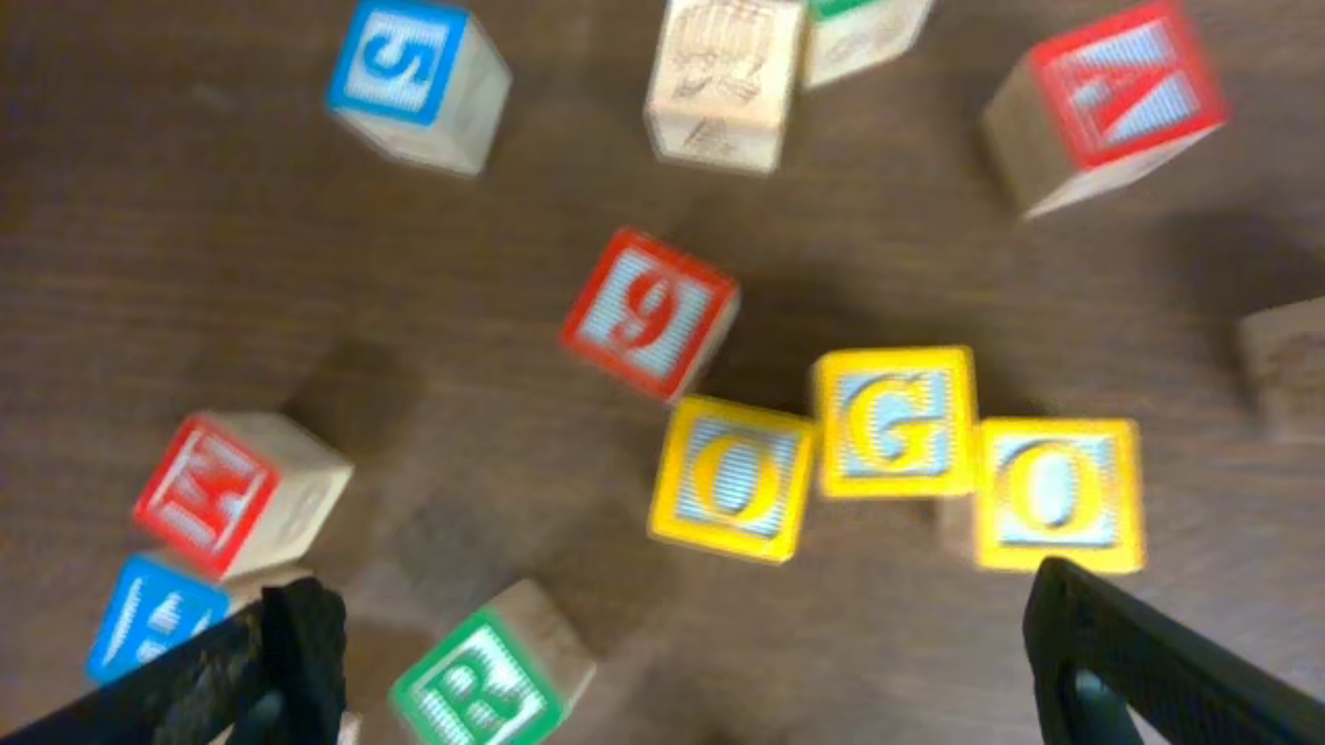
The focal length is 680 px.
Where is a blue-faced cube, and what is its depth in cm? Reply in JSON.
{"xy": [421, 85], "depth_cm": 16.2}
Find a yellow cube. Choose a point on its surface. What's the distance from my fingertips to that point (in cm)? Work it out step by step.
Where the fingertips would meet: pixel (656, 611), depth ≈ 9.5 cm
Yellow cube: pixel (738, 452), depth ≈ 14.4 cm
Forward = object depth - fingertip depth = 14.4 - 9.5 = 4.9 cm
Right of the fingertips ≈ 1.7 cm
Down from the fingertips ≈ -1.7 cm
Distance = √(forward² + right² + down²) = √(4.9² + 1.7² + (-1.7)²) = 5.5 cm
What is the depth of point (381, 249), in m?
0.193
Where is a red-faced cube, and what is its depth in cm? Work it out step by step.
Location: (659, 301)
Edge pixels: (618, 375), (684, 258)
Size in the image = √((684 - 618)² + (375 - 258)²) = 134 px
Real size ≈ 3.0 cm
Depth = focal length × real size / size in the image = 680 × 3.0 / 134 = 15.2 cm
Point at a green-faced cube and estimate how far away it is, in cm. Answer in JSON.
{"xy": [493, 686], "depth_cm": 14.7}
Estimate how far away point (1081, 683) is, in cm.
8.1
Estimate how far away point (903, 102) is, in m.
0.177
